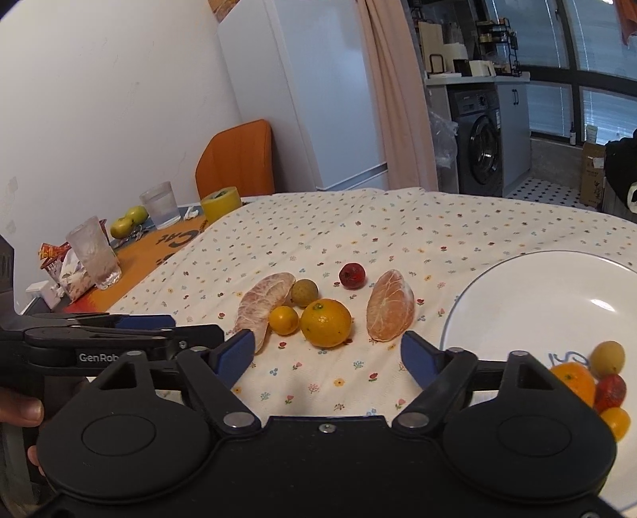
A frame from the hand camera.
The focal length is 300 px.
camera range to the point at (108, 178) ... 0.99 m
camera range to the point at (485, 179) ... 1.60 m
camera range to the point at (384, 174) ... 1.16 m
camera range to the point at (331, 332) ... 0.22 m
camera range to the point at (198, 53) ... 1.02 m
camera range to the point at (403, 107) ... 1.02 m
